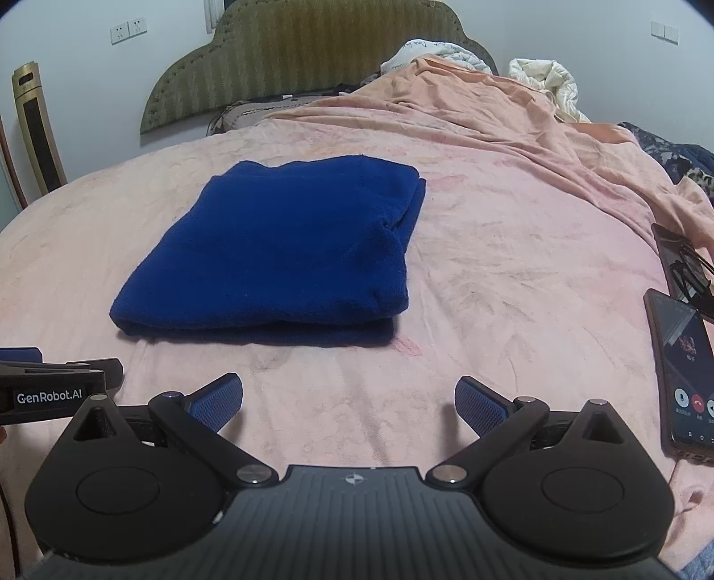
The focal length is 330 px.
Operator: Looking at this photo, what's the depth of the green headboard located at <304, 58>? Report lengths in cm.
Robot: Roughly 125.4 cm from the viewpoint.
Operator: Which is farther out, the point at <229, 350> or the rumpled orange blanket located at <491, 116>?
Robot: The rumpled orange blanket located at <491, 116> is the more distant one.
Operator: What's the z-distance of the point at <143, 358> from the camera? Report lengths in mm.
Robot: The depth is 193 mm.
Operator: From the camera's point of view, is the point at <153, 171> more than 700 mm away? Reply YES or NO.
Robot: NO.
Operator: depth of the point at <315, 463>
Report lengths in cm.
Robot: Roughly 14.5 cm.
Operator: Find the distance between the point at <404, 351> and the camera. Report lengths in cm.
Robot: It's roughly 19.2 cm from the lens.
